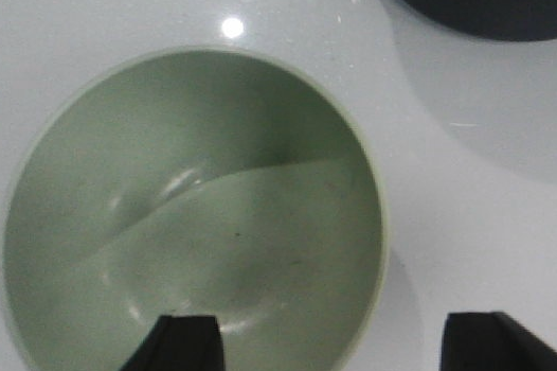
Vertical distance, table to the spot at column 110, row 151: 2.9 centimetres.
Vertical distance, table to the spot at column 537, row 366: 14.7 centimetres.
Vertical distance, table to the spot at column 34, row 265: 4.4 centimetres.
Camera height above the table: 23.7 centimetres.
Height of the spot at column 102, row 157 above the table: 3.0 centimetres.
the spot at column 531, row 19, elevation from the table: 2.2 centimetres.
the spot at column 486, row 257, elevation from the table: 0.0 centimetres.
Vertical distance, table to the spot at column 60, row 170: 4.1 centimetres.
